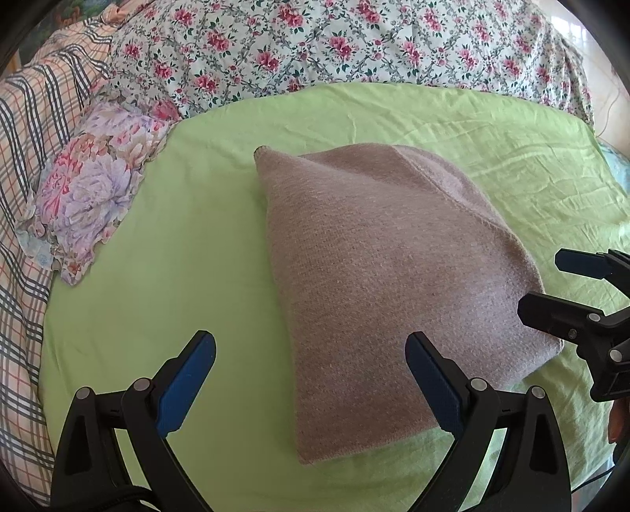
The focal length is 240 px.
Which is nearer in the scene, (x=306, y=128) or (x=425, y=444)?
(x=425, y=444)

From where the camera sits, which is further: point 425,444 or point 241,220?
point 241,220

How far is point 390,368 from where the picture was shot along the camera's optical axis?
0.445 feet

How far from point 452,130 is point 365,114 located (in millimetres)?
161

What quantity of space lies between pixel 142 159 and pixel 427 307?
56.7 cm

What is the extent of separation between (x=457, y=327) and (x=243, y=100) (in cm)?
54.0

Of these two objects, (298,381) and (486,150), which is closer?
(298,381)

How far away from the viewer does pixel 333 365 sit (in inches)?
5.59

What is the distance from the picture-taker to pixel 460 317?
14.5cm

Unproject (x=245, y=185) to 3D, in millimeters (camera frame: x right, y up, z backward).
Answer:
(-91, 109, -318)

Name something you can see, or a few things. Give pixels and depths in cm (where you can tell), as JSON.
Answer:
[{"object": "plaid quilt", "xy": [27, 158]}, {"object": "mauve knitted garment", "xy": [386, 282], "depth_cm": 15.7}, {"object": "rose-print duvet", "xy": [315, 46]}, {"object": "small floral cushion", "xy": [90, 197]}, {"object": "green sheet", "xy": [166, 256], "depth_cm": 28.3}]

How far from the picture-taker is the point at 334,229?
0.18m

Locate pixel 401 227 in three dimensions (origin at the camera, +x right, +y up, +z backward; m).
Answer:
(0.070, 0.028, -0.179)

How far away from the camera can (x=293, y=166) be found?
0.24 metres

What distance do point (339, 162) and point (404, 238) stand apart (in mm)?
137

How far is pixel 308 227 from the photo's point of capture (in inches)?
7.33

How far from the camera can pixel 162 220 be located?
0.32 m

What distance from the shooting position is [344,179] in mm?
224
